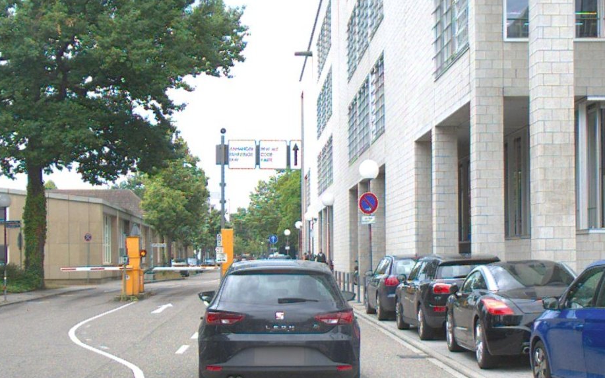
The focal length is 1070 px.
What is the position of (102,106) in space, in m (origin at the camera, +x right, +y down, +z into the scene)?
(-10.06, -3.96, 54.06)

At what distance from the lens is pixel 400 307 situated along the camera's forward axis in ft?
71.5

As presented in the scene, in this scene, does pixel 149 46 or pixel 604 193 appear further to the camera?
pixel 149 46

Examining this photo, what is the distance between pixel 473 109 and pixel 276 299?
49.9ft

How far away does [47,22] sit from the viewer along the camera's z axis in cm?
4226

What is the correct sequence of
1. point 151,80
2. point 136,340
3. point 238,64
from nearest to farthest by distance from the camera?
point 136,340 → point 151,80 → point 238,64

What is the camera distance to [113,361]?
15363 mm

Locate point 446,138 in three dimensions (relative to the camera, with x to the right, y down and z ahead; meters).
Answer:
(4.04, -1.36, 30.06)

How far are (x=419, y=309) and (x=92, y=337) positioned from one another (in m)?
6.24

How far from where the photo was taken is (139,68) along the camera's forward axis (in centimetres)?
4229

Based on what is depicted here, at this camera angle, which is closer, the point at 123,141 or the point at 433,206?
the point at 433,206

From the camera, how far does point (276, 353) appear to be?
10.3 m

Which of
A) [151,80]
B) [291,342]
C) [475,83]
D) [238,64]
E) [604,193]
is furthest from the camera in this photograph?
[238,64]

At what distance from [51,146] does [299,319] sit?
35.0 meters

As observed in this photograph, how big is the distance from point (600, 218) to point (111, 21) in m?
23.5

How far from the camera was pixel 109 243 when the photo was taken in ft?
242

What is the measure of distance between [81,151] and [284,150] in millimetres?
17123

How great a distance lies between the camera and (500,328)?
13.6 m

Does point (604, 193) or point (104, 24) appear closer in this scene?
point (604, 193)

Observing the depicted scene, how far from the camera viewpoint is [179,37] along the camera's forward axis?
43.9 m

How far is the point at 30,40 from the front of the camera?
42457 millimetres

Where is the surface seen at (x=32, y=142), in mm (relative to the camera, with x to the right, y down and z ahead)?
(-11186, -1836, 44448)

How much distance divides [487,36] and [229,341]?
15.6 meters
